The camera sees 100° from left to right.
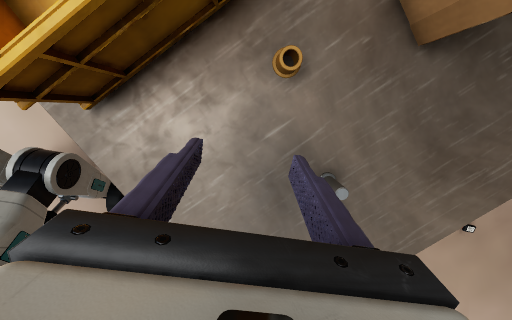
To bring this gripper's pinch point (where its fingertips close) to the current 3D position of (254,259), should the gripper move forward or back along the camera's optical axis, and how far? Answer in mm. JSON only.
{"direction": "back", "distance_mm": 141}

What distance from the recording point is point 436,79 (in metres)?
0.32

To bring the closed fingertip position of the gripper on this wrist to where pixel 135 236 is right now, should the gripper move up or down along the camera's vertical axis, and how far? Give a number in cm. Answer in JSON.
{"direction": "down", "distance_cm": 2.5}

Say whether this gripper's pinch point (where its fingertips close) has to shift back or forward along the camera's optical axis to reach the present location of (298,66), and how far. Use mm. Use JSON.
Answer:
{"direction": "forward", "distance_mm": 66}

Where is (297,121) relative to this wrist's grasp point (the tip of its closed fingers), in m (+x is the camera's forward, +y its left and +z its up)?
(0.114, -0.070, 0.055)

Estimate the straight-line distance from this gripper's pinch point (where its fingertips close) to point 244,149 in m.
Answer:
0.12

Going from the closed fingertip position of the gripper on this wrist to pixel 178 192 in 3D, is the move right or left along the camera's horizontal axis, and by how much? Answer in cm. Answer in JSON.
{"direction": "left", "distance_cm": 4.0}

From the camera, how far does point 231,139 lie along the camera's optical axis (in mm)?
324

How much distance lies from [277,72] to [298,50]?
4.1 centimetres

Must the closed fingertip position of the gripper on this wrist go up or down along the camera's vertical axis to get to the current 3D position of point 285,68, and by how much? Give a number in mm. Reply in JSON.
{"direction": "up", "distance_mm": 114}

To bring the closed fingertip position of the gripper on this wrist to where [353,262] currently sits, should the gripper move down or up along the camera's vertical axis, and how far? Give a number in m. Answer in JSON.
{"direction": "down", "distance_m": 0.036}

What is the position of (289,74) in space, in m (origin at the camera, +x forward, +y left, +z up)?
(0.303, -0.047, 0.119)

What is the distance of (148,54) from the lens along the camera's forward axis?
281mm

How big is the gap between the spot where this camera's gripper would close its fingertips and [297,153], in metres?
0.14

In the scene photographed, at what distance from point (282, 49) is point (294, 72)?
0.137 feet

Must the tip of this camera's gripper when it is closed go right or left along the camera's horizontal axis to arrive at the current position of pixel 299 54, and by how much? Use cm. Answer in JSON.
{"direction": "right", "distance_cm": 6.3}

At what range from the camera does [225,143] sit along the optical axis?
32.5cm

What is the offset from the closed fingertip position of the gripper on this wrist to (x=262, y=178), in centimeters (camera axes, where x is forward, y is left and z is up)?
(13.2, -1.8, -3.0)

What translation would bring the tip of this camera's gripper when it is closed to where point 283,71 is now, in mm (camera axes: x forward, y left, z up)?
(82, -45, 116)

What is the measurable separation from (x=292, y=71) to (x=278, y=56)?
1.03 inches
